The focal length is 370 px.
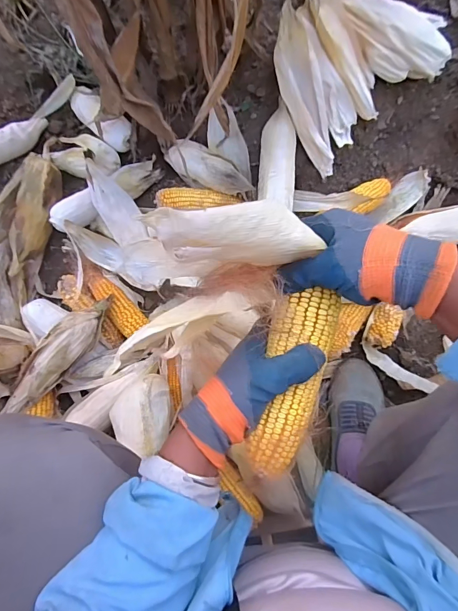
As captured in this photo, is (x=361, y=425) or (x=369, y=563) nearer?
(x=369, y=563)

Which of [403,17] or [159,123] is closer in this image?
[159,123]

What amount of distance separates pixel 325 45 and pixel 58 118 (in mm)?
522

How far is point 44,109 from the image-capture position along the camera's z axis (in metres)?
0.720

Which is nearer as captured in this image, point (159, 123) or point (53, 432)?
point (53, 432)

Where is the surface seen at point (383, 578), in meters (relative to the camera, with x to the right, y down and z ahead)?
(0.133, 0.239, 0.326)

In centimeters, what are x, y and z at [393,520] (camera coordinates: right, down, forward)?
(15.2, 20.1, 35.0)

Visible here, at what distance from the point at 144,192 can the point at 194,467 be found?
549 millimetres

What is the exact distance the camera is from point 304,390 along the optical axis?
328 millimetres

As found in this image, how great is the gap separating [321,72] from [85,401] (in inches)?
27.34

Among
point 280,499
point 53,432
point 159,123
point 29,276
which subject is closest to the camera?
point 53,432

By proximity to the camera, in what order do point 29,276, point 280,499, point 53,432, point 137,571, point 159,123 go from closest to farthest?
1. point 137,571
2. point 53,432
3. point 159,123
4. point 280,499
5. point 29,276

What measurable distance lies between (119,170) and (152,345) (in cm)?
33.7

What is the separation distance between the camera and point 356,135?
70.3 centimetres

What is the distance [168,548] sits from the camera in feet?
0.908

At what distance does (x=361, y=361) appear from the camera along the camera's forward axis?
26.10 inches

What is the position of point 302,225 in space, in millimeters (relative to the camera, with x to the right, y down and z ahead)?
(56, -62, 294)

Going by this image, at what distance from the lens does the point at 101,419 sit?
2.003 feet

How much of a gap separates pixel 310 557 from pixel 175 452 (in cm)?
19.5

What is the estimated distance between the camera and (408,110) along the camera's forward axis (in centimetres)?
70.9

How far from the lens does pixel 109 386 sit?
63.4 cm

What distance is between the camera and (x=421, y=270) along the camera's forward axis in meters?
0.270

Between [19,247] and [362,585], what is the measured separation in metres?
0.690
